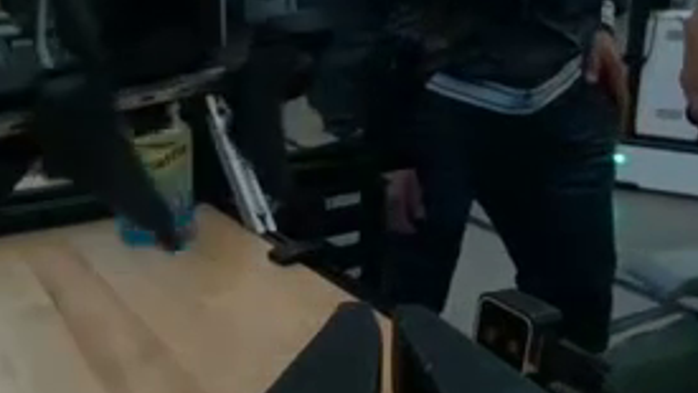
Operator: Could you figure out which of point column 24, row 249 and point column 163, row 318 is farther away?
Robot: Point column 24, row 249.
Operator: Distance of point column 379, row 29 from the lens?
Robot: Approx. 0.890 meters.
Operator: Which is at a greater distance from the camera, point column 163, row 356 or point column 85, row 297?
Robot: Point column 85, row 297.
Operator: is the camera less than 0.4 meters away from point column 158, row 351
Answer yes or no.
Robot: No.
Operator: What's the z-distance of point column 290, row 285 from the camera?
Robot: Approx. 0.624 meters.
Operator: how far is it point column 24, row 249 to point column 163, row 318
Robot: Approx. 0.193 meters.
